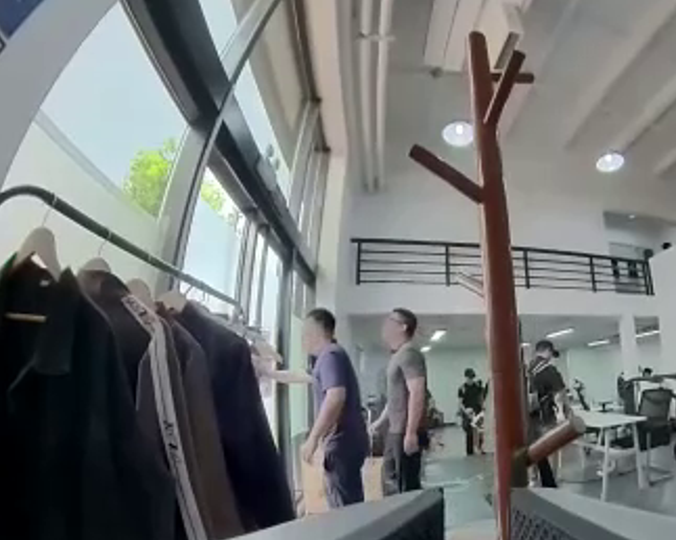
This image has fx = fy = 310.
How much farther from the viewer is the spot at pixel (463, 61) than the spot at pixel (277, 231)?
0.76 m

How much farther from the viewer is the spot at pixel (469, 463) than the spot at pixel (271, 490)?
2.89 m

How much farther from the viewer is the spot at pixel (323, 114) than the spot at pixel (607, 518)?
4.17 m

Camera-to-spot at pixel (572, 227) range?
4.88 m

